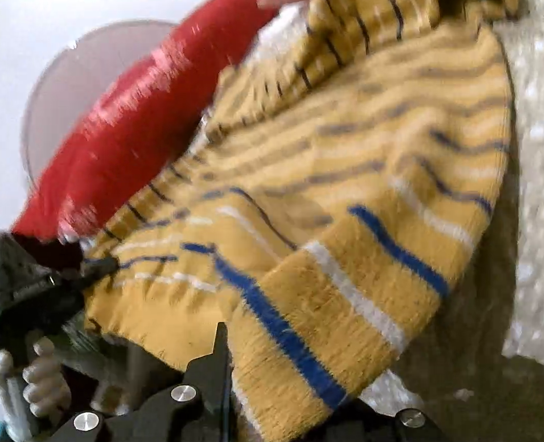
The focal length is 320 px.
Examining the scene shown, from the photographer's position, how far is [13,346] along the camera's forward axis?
221 millimetres

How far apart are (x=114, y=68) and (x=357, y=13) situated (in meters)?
1.63

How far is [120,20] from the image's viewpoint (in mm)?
1455

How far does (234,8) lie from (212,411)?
0.98 metres

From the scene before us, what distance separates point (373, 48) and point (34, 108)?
1572 mm

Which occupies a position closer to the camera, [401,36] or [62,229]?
[401,36]

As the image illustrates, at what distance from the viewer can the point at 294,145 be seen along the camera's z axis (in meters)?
0.24

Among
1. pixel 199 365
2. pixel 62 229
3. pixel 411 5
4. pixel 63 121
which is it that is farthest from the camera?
pixel 63 121

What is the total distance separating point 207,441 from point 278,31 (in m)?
0.72

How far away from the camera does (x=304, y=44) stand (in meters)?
0.26

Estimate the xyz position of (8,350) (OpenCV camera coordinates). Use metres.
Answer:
(-0.260, 0.124, 0.213)

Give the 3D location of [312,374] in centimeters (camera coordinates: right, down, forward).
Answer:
(1.1, 4.0, 7.5)

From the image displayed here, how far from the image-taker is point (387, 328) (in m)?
0.08

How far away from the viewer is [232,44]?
750 millimetres

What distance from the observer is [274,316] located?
0.273 feet

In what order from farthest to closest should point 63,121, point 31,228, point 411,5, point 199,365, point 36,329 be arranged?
point 63,121 > point 31,228 > point 36,329 > point 411,5 > point 199,365

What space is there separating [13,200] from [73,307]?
126.5 cm

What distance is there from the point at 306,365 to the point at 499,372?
81 millimetres

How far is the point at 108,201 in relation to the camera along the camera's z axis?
63.0cm

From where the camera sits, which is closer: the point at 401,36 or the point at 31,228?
the point at 401,36

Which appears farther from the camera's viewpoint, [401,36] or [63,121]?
[63,121]

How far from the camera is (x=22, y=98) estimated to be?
3.683 ft

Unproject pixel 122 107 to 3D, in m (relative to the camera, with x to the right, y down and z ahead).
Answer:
(-0.332, -0.266, 0.631)
